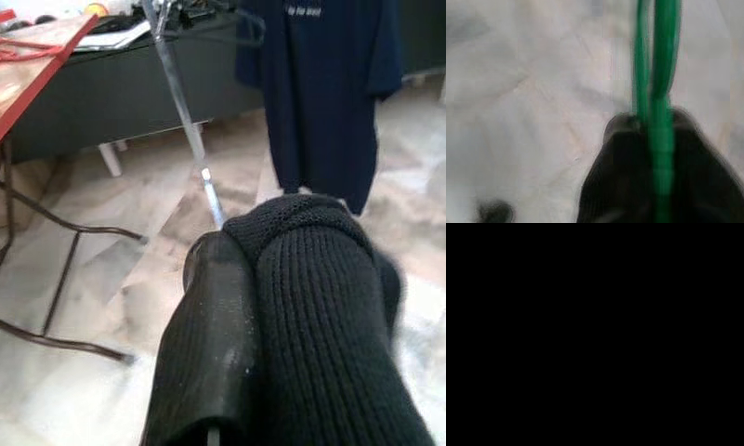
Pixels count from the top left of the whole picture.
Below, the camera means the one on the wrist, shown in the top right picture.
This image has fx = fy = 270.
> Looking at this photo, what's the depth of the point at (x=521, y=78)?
76.3 centimetres
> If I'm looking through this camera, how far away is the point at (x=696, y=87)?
82.0 centimetres
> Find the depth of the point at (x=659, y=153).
6.7 centimetres
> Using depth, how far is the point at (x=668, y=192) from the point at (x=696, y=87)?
81.9 centimetres
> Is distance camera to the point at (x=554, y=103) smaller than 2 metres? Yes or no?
Yes
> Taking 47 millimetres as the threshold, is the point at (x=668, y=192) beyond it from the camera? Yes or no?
Yes
